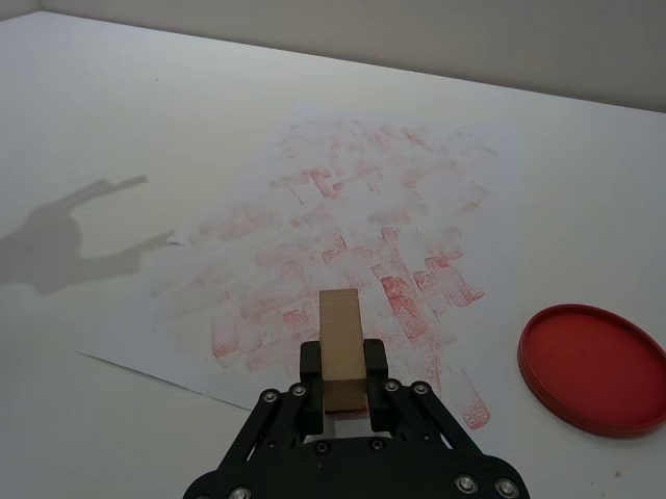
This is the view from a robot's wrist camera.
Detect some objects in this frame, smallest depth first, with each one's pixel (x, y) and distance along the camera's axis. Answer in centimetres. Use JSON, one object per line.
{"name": "red round lid", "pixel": [597, 371], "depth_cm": 18.5}
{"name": "white paper sheet", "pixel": [418, 218], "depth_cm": 27.3}

